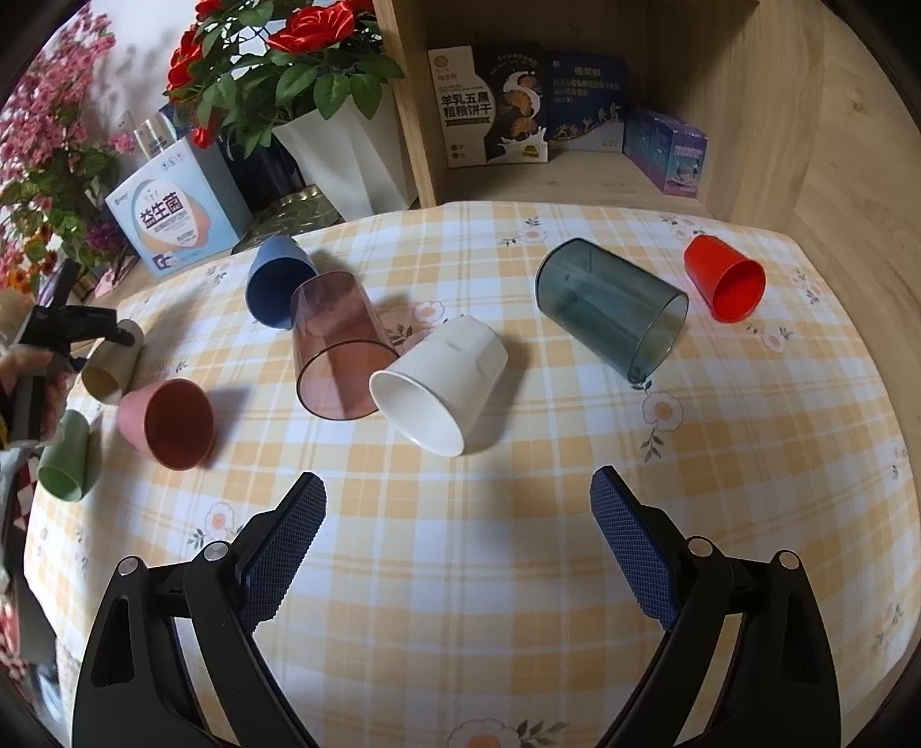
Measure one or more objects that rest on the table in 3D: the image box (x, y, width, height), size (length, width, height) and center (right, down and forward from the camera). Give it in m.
- white cup: [370, 316, 138, 141]; [0.066, 0.063, 0.062]; [-0.010, 0.004, 0.208] m
- transparent dark green cup: [535, 239, 153, 145]; [0.094, 0.057, 0.068]; [0.097, -0.042, 0.222] m

